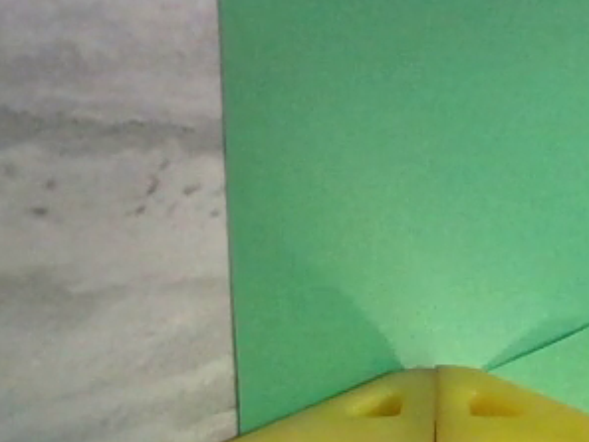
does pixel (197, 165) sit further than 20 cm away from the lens No.
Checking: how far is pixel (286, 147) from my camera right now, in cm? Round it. About 7 cm.
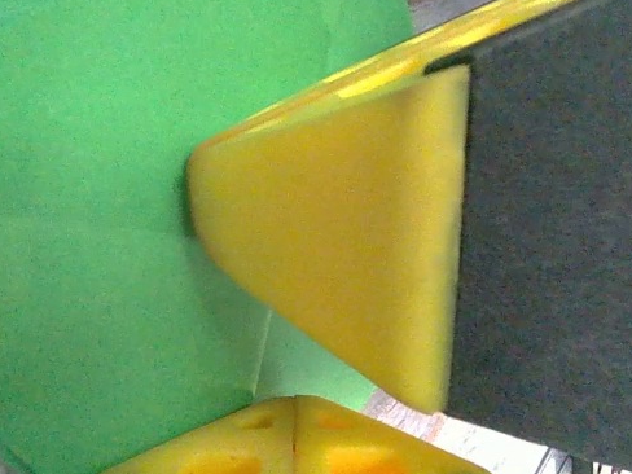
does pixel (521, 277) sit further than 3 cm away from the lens Yes.
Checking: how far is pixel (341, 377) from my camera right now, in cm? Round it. About 11 cm.
